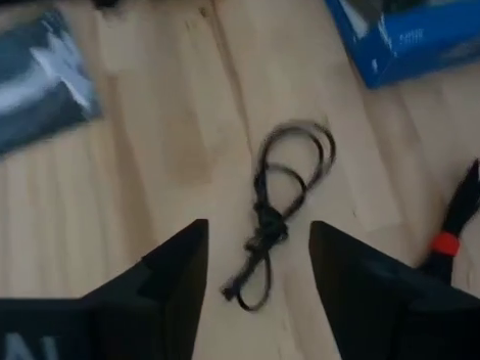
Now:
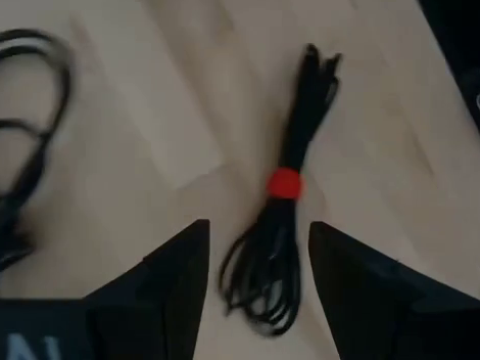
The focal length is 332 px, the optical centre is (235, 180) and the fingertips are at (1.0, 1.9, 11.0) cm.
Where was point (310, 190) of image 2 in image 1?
[462, 253]
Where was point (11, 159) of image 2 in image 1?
[284, 193]
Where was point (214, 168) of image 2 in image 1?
[395, 224]
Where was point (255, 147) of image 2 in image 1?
[424, 216]
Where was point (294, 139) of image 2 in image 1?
[455, 217]
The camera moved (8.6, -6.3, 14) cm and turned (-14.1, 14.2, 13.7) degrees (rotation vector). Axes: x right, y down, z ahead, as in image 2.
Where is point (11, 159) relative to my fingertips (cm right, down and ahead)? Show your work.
In image 1: (284, 193)
Lens distortion: small
Without the rotation = (284, 193) rotated by (14.1, -14.2, -13.7) degrees = (194, 108)
Shift in x = 194 - 11 = 183 px
Pixels from centre = 194 - 235 = -41 px
Depth = (focal length × move right - pixels from centre × move ahead) / shift = (332 × 8.6 - (-41) × 14) / 183 = (2855.2 - (-574)) / 183 = 3429.2 / 183 = 18.7 cm
Right of the camera = (x - centre x) × depth / focal length = (11 - 235) × 18.7 / 332 = -12.6 cm
Down from the camera = (y - centre y) × depth / focal length = (159 - 180) × 18.7 / 332 = -1.2 cm
From the fingertips = (right, down, depth) - fingertips = (-12.6, -1.2, 18.7) - (1.0, 1.9, 11.0) = (-13.6, -3.1, 7.7) cm
Between the fingers? no
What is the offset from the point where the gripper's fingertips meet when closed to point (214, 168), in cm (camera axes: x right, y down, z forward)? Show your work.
In image 1: (395, 224)
Lens distortion: small
Without the rotation = (395, 224) rotated by (14.1, -14.2, -13.7) degrees = (300, 115)
Shift in x = 300 - 214 = 86 px
Pixels from centre = 300 - 235 = 65 px
Depth = (focal length × move right - pixels from centre × move ahead) / shift = (332 × 8.6 - 65 × 14) / 86 = (2855.2 - 910) / 86 = 1945.2 / 86 = 22.6 cm
Right of the camera = (x - centre x) × depth / focal length = (214 - 235) × 22.6 / 332 = -1.4 cm
Down from the camera = (y - centre y) × depth / focal length = (168 - 180) × 22.6 / 332 = -0.8 cm
From the fingertips = (right, down, depth) - fingertips = (-1.4, -0.8, 22.6) - (1.0, 1.9, 11.0) = (-2.4, -2.7, 11.6) cm
Between the fingers? no
